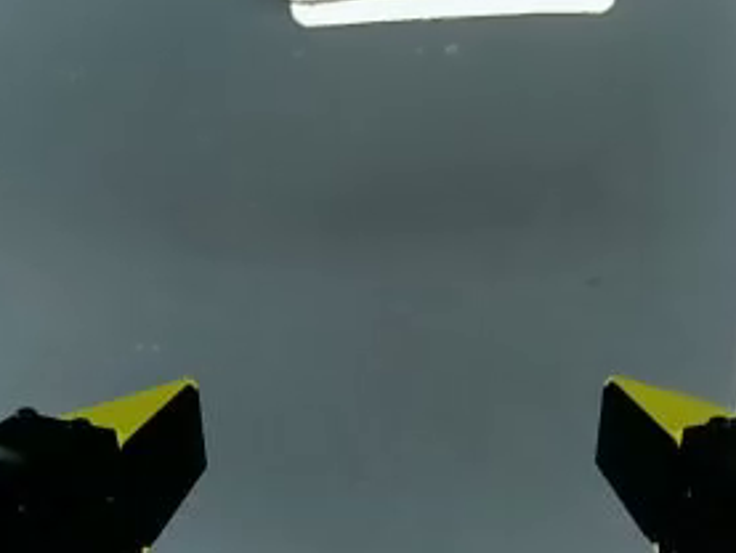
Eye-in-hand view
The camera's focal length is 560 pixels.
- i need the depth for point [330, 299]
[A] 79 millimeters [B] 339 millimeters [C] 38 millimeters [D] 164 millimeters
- [B] 339 millimeters
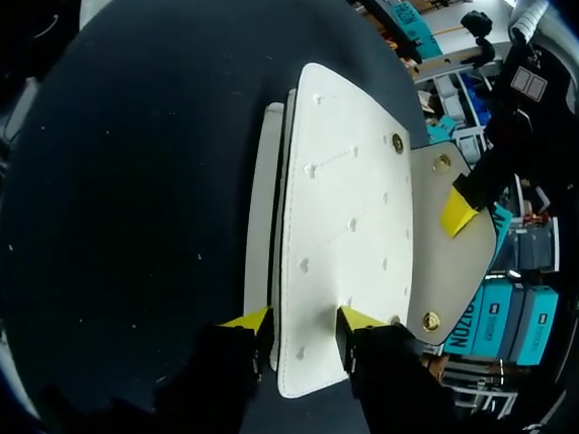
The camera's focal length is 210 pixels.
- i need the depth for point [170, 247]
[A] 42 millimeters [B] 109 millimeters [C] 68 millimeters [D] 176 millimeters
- [B] 109 millimeters
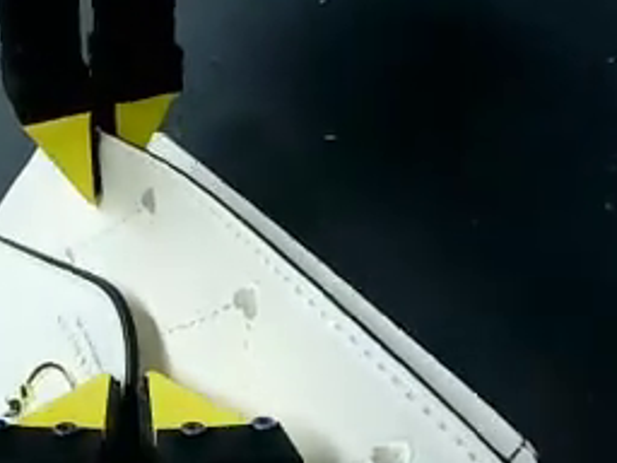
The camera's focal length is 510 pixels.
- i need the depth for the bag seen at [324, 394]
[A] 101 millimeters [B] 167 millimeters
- [A] 101 millimeters
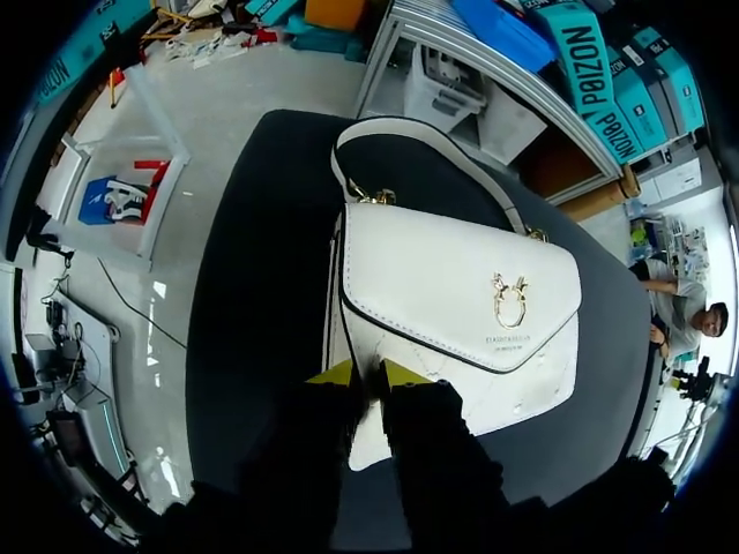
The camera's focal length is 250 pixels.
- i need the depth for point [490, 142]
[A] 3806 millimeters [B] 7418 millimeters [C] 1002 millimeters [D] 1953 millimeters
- [C] 1002 millimeters
